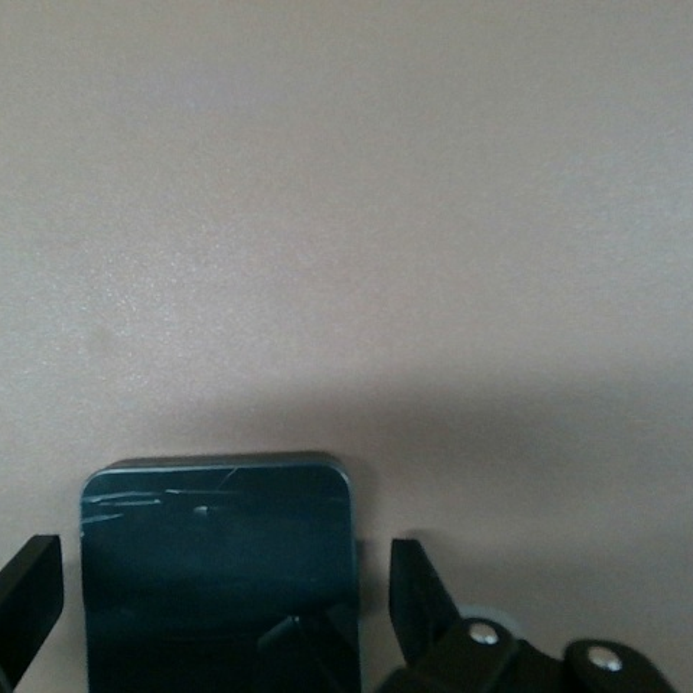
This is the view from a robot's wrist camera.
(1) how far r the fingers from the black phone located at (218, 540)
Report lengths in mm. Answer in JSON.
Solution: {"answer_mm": 17}
